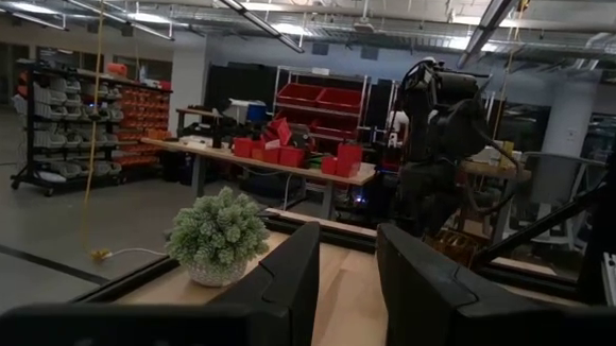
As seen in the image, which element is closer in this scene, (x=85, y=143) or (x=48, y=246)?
(x=48, y=246)

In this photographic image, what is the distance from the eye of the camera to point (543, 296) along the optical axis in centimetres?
61.7

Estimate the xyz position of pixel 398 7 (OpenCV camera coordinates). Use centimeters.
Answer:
(107.4, -194.9, 404.0)

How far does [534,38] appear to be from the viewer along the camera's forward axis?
3.90 meters

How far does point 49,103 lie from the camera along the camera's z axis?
3745mm

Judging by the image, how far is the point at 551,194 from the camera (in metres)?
2.25

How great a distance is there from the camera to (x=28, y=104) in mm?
3640

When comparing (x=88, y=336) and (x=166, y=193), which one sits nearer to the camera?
(x=88, y=336)

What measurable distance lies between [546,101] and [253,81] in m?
3.88

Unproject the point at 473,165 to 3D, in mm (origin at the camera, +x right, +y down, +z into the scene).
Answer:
(1040, -50, 2116)

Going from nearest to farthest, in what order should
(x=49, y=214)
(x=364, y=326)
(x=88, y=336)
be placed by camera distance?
(x=88, y=336) → (x=364, y=326) → (x=49, y=214)

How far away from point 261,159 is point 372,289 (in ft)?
6.38

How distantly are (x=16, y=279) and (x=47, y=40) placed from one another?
4.43 metres

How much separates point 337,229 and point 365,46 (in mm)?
4594

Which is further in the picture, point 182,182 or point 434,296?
point 182,182

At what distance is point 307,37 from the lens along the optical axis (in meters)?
5.07

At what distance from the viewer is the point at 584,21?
10.946 feet

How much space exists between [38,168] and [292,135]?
296.2cm

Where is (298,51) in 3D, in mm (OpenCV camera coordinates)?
(-128, -1787, 5105)

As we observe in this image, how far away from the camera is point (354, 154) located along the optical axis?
7.357 feet

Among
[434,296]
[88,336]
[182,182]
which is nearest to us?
[88,336]

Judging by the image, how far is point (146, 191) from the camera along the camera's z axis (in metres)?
4.16

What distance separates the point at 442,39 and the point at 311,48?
5.982 feet
